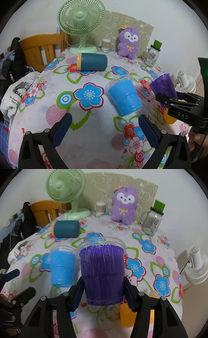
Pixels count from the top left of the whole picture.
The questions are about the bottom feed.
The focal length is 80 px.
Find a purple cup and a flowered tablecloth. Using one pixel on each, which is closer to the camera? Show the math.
Purple cup: pixel (102, 273), depth ~ 8.7 cm
Flowered tablecloth: pixel (145, 252), depth ~ 26.9 cm
Depths: 8.7 < 26.9
Closer to the camera: purple cup
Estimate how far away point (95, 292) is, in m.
0.085
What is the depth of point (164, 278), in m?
0.205
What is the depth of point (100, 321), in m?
0.131
